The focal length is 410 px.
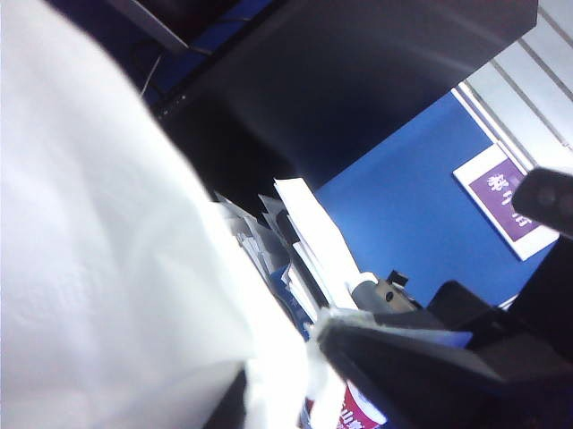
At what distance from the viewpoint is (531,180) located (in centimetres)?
17.3

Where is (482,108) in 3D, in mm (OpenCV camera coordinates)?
(305, -174, 664)

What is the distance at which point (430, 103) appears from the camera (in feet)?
2.044

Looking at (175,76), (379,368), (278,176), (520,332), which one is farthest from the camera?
(278,176)

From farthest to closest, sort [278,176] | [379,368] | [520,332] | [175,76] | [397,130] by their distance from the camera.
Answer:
[397,130]
[278,176]
[175,76]
[520,332]
[379,368]

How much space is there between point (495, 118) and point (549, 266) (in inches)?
23.01

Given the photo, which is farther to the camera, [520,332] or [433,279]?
[433,279]

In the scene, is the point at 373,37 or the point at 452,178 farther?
the point at 452,178

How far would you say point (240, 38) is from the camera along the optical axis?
394mm

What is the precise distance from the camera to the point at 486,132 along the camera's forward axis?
65.1cm

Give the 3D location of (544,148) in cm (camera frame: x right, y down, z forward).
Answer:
(42.0, -11.2, 68.5)

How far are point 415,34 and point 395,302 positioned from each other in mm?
374

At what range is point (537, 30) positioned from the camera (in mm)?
701

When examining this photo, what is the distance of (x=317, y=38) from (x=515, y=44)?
1.561 ft

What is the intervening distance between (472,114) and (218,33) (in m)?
0.439

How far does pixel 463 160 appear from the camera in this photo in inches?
25.71

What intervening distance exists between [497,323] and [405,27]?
0.396 metres

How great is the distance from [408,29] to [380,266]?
1.177ft

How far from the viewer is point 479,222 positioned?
642mm

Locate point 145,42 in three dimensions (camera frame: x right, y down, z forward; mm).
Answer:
(-153, -179, 422)

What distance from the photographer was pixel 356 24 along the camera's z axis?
0.425 metres

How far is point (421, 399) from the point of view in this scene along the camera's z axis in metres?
0.135

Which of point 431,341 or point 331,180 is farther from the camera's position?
point 331,180
